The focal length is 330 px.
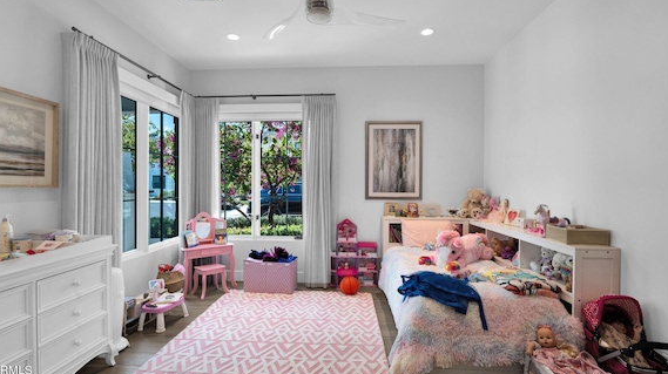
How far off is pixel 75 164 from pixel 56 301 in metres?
1.02

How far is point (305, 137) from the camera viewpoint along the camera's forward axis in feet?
14.4

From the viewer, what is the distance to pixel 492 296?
2364 mm

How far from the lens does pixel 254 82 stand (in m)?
4.54

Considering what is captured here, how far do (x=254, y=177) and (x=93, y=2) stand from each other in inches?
99.4

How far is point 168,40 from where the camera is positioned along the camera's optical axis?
141 inches

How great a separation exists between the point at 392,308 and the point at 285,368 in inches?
41.6

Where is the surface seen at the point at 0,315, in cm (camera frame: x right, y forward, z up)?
(-160, 163, -62)

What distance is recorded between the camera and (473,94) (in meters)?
4.35

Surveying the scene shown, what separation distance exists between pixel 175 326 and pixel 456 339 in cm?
249

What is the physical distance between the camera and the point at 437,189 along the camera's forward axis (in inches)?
174

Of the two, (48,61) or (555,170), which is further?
(555,170)

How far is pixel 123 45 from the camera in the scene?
124 inches

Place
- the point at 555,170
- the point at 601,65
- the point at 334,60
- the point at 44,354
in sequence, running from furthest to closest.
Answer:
the point at 334,60 → the point at 555,170 → the point at 601,65 → the point at 44,354

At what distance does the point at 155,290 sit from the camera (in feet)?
10.5

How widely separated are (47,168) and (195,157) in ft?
7.21

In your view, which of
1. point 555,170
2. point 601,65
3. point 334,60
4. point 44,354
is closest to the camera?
point 44,354

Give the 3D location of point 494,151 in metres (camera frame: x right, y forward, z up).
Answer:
(1.95, 4.02, 0.43)

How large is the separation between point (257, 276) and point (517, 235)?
112 inches

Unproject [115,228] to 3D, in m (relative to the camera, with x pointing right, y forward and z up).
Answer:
(-1.88, 2.90, -0.35)

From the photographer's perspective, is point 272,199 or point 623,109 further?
point 272,199

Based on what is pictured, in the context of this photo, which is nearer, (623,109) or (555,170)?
(623,109)

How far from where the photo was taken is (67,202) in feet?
8.06
